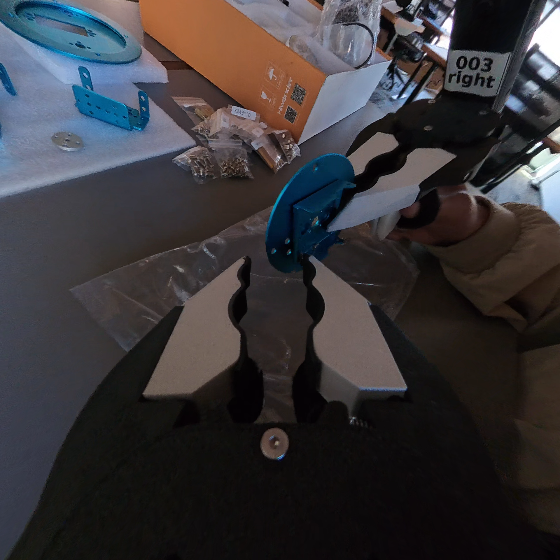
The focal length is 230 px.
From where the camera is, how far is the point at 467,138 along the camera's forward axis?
6.46 inches

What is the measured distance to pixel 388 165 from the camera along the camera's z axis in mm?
183

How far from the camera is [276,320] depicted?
195mm

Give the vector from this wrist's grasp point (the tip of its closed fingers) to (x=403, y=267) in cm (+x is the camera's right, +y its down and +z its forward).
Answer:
(15.3, -0.1, 13.9)

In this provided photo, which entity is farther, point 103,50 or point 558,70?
point 558,70

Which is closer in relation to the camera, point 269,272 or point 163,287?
point 163,287

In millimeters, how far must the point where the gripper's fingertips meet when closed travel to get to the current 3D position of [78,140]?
208

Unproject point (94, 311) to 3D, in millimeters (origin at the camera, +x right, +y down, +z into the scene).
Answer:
(-111, 19, 141)

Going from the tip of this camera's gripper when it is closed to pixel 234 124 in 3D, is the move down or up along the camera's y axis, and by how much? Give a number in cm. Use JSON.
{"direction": "up", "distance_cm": 17.1}

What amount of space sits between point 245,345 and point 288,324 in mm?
122

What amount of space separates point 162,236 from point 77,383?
11.5 centimetres

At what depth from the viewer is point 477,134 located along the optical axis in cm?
16.4

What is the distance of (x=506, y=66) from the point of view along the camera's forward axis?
155 mm

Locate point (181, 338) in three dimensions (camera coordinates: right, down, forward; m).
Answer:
(-0.033, 0.020, 0.079)

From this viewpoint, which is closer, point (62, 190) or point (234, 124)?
point (62, 190)

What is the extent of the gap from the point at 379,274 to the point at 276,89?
0.265 meters

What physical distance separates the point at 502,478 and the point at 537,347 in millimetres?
178

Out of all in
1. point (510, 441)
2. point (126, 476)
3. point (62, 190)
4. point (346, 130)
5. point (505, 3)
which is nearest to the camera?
point (126, 476)

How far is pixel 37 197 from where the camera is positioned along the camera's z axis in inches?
6.83

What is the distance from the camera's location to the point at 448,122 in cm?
17.6

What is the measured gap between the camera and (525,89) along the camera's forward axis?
1.391 meters

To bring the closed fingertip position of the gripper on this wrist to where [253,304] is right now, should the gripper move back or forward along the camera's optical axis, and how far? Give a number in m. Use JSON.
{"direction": "forward", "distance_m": 0.042}

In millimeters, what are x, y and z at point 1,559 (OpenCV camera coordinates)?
(-116, 116, 98)

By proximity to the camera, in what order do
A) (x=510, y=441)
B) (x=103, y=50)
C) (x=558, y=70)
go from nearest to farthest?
1. (x=510, y=441)
2. (x=103, y=50)
3. (x=558, y=70)

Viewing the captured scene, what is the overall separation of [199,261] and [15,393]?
12.2cm

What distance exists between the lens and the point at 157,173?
225 millimetres

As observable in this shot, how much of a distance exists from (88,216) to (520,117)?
2.280 m
